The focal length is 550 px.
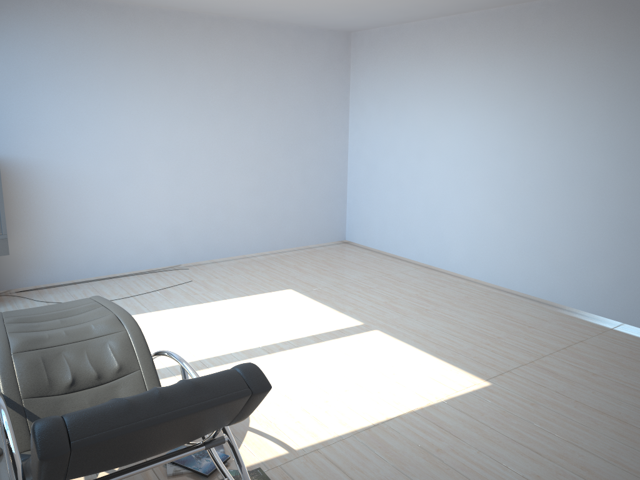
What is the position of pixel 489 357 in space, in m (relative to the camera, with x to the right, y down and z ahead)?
(1.33, 0.92, 4.35)

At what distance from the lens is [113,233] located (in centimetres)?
616

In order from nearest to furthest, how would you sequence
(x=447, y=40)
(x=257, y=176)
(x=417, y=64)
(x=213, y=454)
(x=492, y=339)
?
(x=213, y=454), (x=492, y=339), (x=447, y=40), (x=417, y=64), (x=257, y=176)

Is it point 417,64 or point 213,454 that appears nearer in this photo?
point 213,454

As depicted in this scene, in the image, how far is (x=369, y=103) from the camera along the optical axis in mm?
7413

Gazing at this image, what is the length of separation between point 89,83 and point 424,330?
165 inches

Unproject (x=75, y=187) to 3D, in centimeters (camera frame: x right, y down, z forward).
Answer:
(-258, -55, 584)

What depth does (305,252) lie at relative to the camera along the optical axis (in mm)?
7582

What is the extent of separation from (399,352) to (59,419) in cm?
314

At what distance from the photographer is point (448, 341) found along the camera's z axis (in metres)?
4.64

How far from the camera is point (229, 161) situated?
269 inches

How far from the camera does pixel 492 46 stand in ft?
19.0

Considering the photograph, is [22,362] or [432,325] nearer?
[22,362]

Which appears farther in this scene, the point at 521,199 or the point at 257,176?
the point at 257,176

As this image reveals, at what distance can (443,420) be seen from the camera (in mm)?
3429

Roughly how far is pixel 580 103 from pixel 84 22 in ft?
16.1

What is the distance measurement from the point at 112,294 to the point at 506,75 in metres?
4.63

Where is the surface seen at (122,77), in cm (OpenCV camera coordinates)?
(-210, -174, 591)

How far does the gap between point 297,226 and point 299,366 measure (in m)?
3.68

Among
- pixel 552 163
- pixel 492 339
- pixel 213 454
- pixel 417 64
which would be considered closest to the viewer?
pixel 213 454

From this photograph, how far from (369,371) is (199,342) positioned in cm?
143

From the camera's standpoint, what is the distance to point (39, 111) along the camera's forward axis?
5.51m

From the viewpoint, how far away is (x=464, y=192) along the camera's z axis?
20.7 feet
